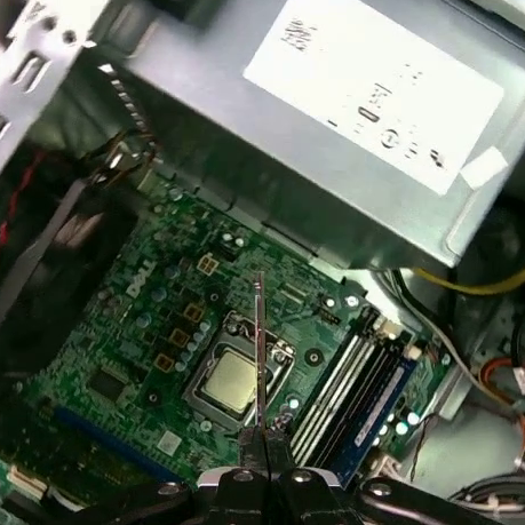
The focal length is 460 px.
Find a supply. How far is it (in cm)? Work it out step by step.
Position in the image: (364, 101)
Edge pixels: (207, 27), (498, 191)
Apparent span = √((498 − 207)² + (191 − 27)²) = 334 px
Real span ≈ 11.2 cm
Distance from the camera = focal length × real span / apparent span = 460 × 11.2 / 334 = 15.4 cm
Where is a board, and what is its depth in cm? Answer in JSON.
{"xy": [135, 329], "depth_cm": 29.0}
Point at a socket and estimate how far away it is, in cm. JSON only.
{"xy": [231, 376], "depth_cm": 28.4}
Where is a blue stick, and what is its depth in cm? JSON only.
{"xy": [382, 400], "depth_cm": 27.2}
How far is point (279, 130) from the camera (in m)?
0.151
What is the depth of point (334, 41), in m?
0.151
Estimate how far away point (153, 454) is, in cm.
28.9
